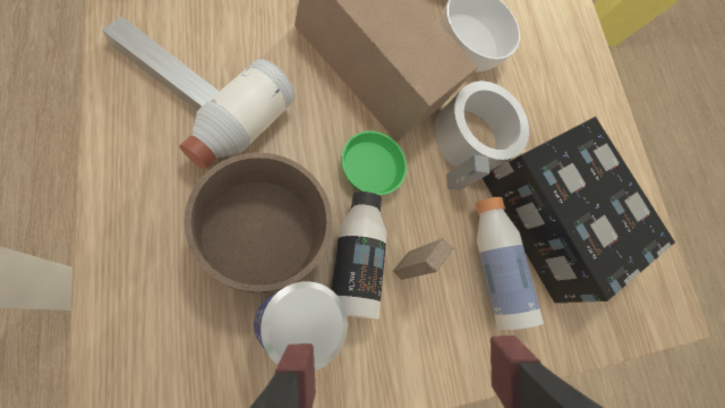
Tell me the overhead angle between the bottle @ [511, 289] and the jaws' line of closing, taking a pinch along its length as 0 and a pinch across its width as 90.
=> Roughly 82°
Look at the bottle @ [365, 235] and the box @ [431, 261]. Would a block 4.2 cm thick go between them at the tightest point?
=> No
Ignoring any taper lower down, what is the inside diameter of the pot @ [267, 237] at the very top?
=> Roughly 10.7 cm
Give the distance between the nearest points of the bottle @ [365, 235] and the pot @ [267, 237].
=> Roughly 1.7 cm
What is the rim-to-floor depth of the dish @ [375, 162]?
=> Roughly 1.4 cm
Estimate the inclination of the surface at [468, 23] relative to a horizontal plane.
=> Roughly 1°
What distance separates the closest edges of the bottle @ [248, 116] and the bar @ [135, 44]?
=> Roughly 0.6 cm
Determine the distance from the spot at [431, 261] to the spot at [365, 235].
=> Roughly 6.4 cm
